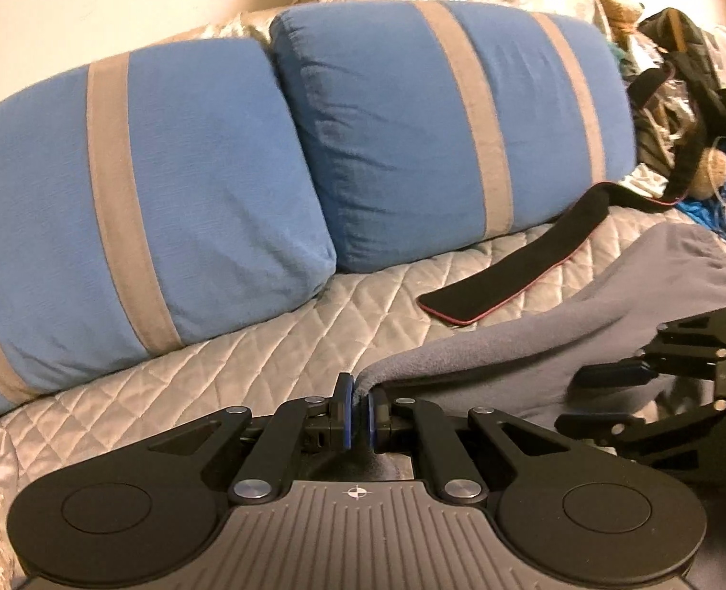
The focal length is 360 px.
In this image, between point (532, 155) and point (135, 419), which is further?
point (532, 155)

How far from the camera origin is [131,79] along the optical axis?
243 mm

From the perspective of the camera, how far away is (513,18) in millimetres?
357

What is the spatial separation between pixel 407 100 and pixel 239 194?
0.196 meters

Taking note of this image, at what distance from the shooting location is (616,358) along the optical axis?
205 millimetres

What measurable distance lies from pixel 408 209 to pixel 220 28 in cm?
35.8

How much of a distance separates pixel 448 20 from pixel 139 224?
0.412 m

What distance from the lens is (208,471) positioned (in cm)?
6.6

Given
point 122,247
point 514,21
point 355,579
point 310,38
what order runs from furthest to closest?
point 514,21, point 310,38, point 122,247, point 355,579

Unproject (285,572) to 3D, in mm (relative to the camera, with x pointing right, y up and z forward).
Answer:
(-11, -41, 40)

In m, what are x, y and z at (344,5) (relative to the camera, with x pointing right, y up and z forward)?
(-0.019, 0.334, 0.311)

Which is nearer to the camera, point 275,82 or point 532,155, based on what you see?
point 275,82

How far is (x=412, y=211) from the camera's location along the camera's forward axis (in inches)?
14.47

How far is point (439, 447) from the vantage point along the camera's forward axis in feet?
0.245

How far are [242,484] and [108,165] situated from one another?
31.3cm

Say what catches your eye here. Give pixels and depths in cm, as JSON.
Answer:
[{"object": "strap", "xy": [516, 270], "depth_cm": 36.0}, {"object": "quilted silver cover", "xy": [243, 361], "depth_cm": 31.0}]

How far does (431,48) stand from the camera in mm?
328

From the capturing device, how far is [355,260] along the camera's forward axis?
38.5 cm
